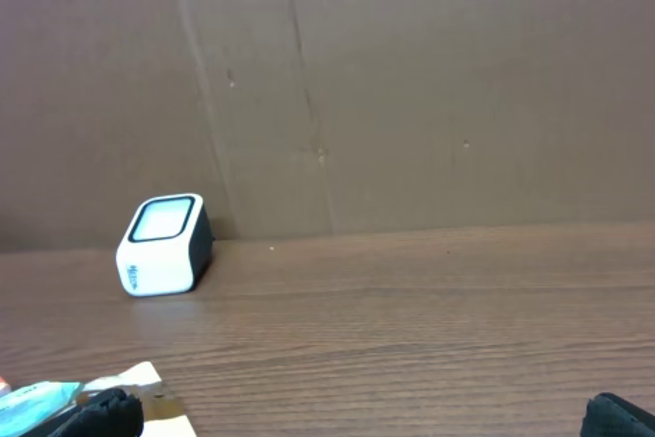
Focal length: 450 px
(1) vertical offset, wrist-cam image, gripper line to the teal packet
Roughly is fine. Say it as you would aloud.
Solution: Down by one hundred sixty-four millimetres.
(2) Is the teal packet located at the right of the gripper, in this picture?
Solution: No.
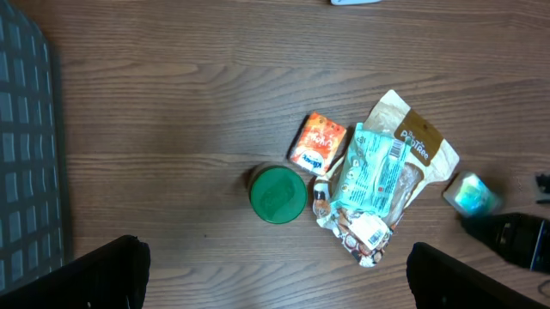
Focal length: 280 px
(3) Is the teal packet seen at (376, 153) located at the right of the gripper, in this picture?
Solution: Yes.
